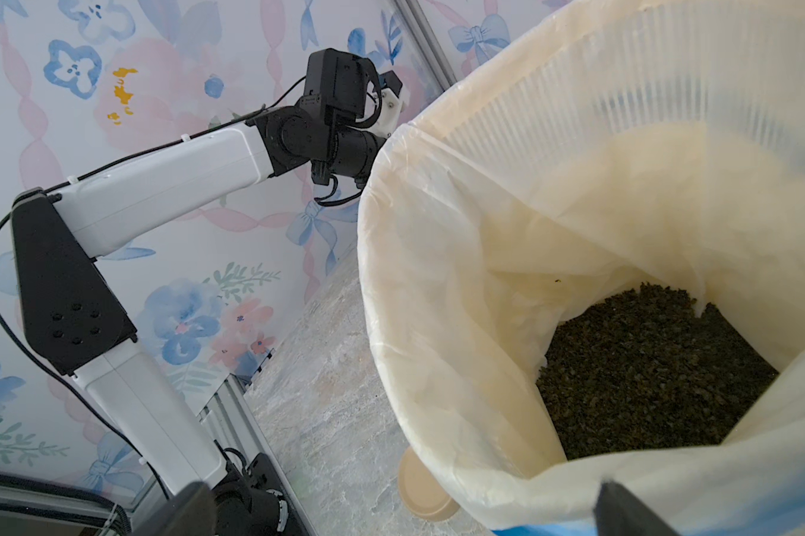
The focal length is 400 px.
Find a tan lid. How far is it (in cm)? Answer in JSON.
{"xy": [425, 496], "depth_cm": 45.2}
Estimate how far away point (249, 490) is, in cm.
51.6
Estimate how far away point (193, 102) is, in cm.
60.7
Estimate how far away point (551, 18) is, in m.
0.26
